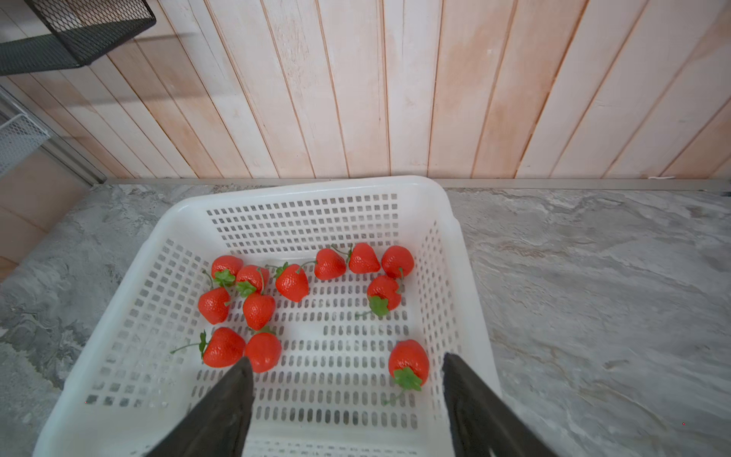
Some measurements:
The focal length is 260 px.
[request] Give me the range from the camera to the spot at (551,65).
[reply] It's 30.3 cm away.
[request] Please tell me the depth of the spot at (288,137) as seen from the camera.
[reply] Estimated at 46.0 cm.
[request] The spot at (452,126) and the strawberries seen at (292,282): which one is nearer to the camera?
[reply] It looks like the strawberries seen at (292,282) is nearer.
